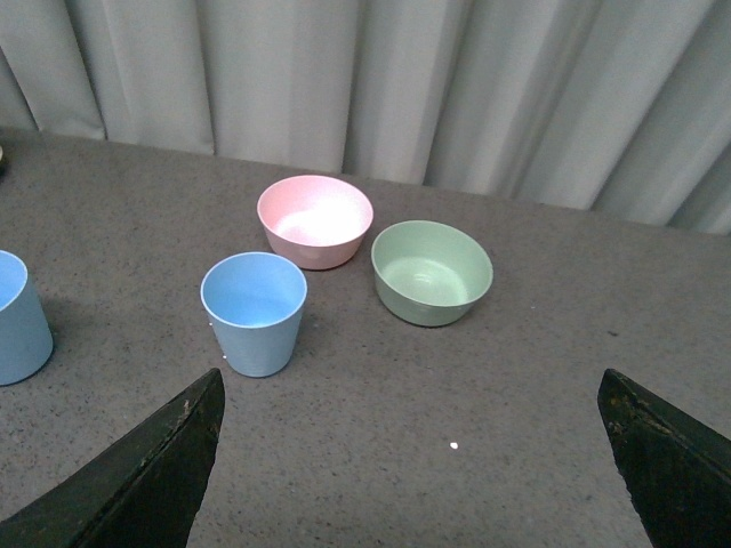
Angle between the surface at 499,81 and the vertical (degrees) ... 2
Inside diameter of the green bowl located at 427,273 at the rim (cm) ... 11.2
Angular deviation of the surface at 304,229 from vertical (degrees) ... 81
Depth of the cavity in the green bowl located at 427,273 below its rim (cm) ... 4.4
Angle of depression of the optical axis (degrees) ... 43
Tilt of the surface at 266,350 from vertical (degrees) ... 9
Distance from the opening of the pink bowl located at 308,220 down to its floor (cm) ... 4.3
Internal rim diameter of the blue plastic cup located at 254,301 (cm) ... 7.4
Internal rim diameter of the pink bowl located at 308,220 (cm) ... 11.6
